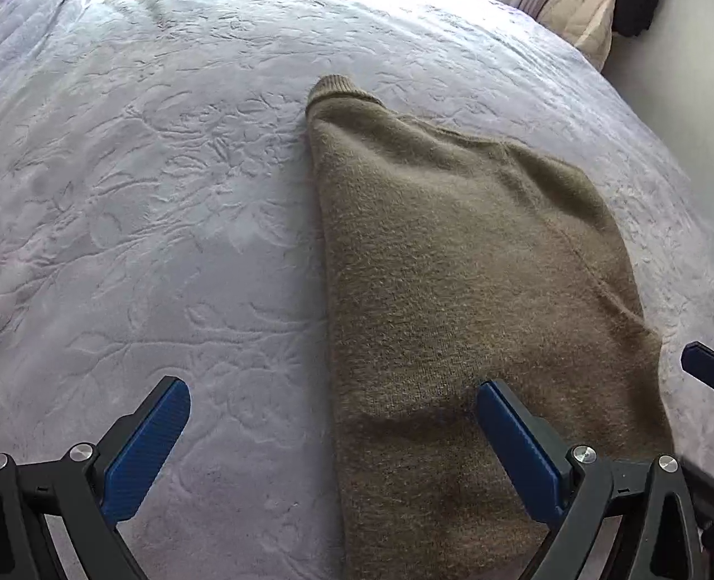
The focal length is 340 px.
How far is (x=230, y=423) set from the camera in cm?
13.0

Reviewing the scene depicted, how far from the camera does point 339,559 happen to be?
0.112 m

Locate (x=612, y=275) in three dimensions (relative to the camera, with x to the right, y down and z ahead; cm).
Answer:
(16.7, -0.8, 18.0)

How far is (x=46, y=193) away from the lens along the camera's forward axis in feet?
0.523

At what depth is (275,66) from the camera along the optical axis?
0.883ft

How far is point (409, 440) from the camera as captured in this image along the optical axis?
126 millimetres

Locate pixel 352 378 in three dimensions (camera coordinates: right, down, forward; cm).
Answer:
(-0.1, 3.5, 13.3)

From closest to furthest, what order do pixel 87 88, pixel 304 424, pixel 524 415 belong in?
pixel 524 415, pixel 304 424, pixel 87 88

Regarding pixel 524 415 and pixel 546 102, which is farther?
pixel 546 102

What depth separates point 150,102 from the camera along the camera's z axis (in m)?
0.222

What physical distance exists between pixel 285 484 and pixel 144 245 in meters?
0.139

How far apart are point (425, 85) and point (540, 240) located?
22.3 cm

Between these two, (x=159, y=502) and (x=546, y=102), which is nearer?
(x=159, y=502)

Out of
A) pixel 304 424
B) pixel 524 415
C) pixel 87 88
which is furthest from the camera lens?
pixel 87 88

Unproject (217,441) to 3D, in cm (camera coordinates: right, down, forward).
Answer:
(-5.7, 6.3, 12.5)

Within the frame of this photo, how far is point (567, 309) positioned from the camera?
0.534 feet

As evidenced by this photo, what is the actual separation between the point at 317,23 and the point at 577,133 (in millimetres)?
368

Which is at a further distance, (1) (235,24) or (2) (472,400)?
(1) (235,24)

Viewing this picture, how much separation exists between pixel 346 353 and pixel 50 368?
145 mm

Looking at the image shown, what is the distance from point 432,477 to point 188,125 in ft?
0.860

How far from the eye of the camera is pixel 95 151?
183 millimetres

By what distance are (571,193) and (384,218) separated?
0.158 meters

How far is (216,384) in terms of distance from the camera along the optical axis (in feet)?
0.447
